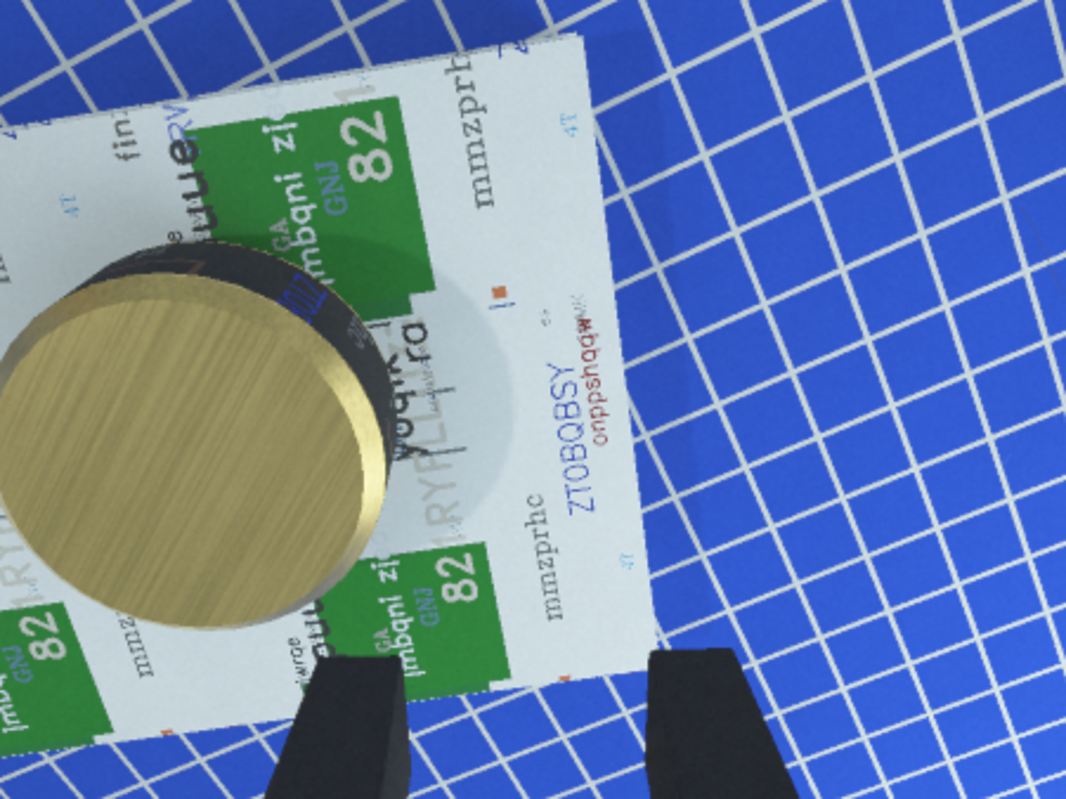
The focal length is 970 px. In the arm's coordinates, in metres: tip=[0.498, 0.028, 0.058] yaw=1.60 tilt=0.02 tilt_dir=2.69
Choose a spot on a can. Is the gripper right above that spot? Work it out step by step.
Can: pixel (195, 436)
Where the gripper would land: (510, 273)
Offset right in the image ≈ -0.066 m
Offset up in the image ≈ -0.023 m
Image right, in the arm's axes = (cos(yaw), sin(yaw)) = (cos(1.60), sin(1.60)) = (-0.029, 1.000)
Image up, in the arm's axes = (-sin(yaw), cos(yaw)) = (-1.000, -0.029)
Move = offset right × image right + offset up × image up = -0.066 × (-0.029, 1.000) + (-0.023) × (-1.000, -0.029) = (0.025, -0.065) m
New position = tip + move = (0.498, 0.028) + (0.025, -0.065) = (0.523, -0.037) m
Distance to move = √(0.025² + (-0.065)²) = 0.070 m
Lined up (within 0.02 m)? 0.070 ≥ 0.02, so no
